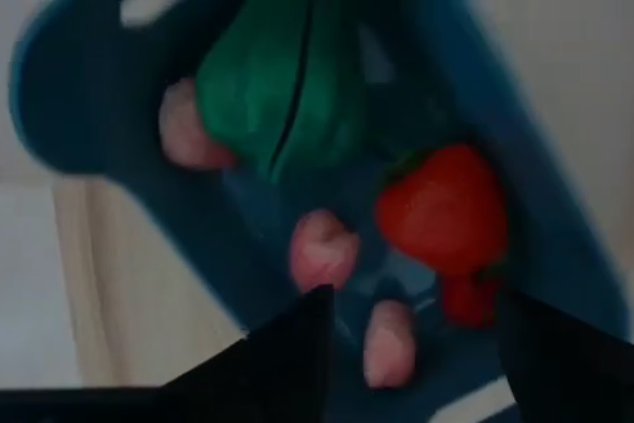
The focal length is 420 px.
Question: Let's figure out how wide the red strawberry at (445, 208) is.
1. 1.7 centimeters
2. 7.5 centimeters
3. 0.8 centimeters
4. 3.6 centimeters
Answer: 4

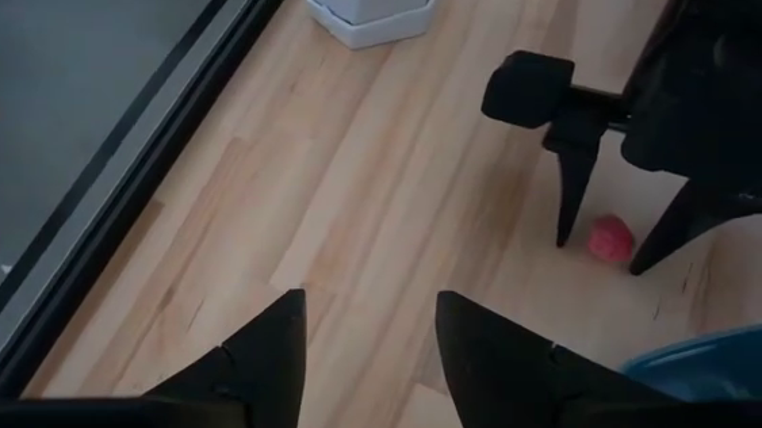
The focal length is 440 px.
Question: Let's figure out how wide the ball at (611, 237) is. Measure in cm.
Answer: 2.5 centimeters.

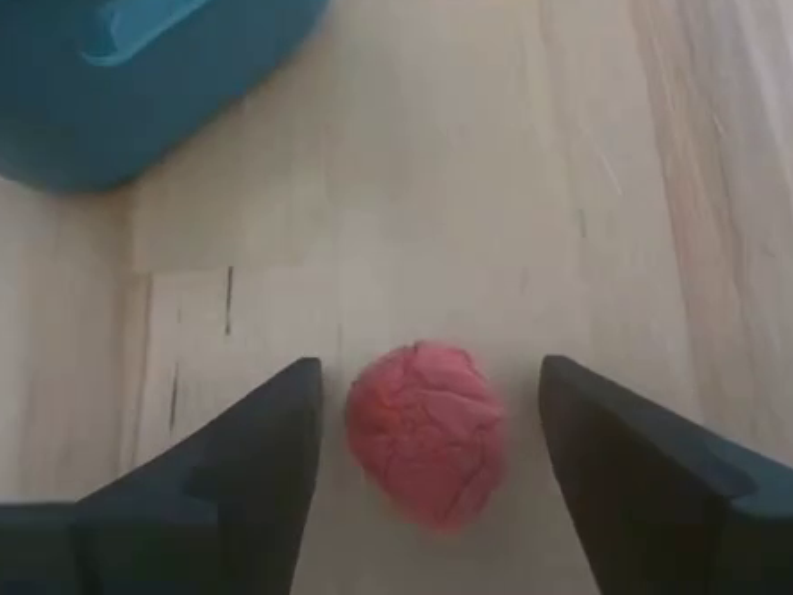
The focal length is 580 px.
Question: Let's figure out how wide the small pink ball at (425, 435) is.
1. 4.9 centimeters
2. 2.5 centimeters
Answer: 2

